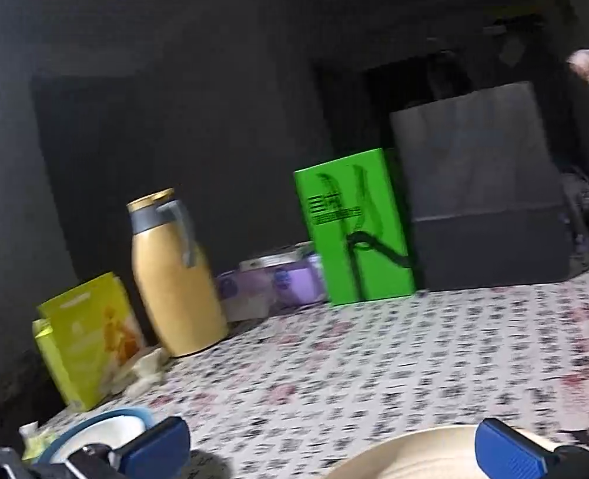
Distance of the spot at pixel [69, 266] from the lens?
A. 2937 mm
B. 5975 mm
A.
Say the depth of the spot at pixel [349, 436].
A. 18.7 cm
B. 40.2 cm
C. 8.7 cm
B.
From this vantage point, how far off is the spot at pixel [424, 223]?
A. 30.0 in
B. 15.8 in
A.
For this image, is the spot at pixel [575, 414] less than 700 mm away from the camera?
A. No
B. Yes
B.
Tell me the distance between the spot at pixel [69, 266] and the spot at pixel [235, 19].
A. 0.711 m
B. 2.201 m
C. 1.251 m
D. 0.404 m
B.
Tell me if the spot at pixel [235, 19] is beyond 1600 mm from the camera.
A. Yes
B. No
A.
